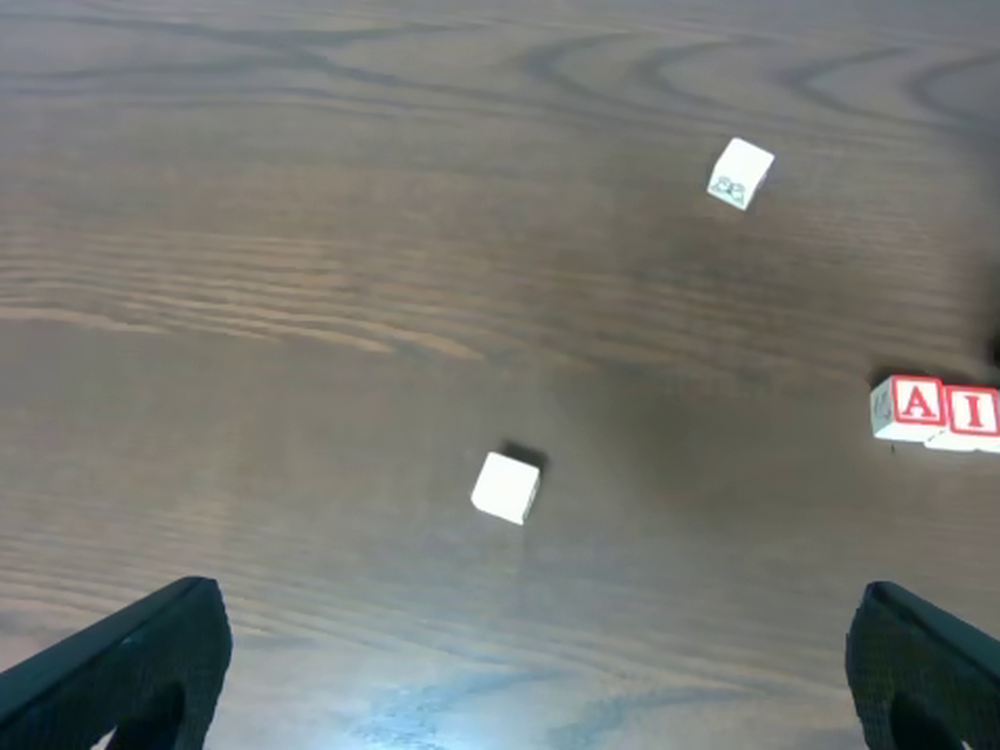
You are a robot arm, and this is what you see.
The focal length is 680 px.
**Say whether the arm needs to shift left or right to align with the pale cube. Format: JSON**
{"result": "right"}

**Is the pale cube still farther away than 70 cm along the line the tool tip is pointing? Format: JSON**
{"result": false}

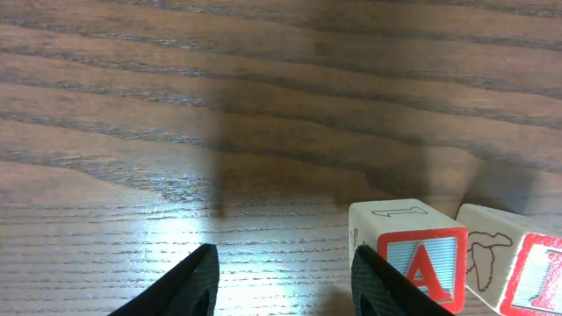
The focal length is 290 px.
**Say whether the arm needs to shift left or right to align with the cube seen at (421, 262). Format: JSON**
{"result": "right"}

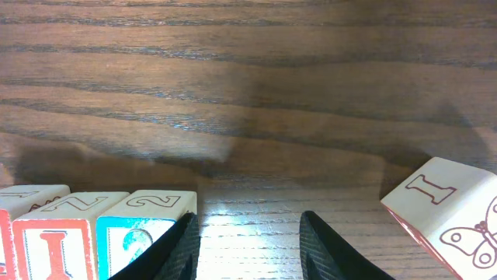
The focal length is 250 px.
**Say whether the arm needs to shift left or right to align with the butterfly cube seen at (450, 210). Format: JSON**
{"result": "right"}

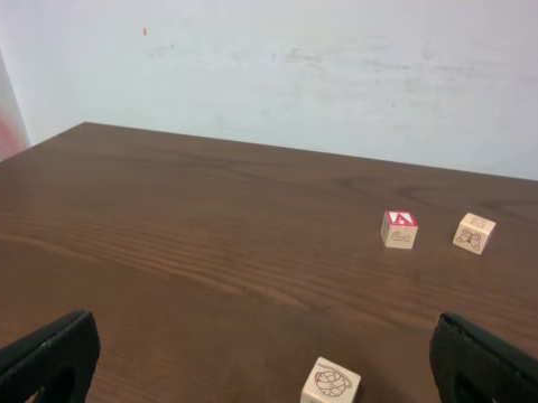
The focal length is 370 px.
**Say whether the arm needs to shift left or right to align with the plain block seen at (474, 233). Format: JSON**
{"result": "right"}

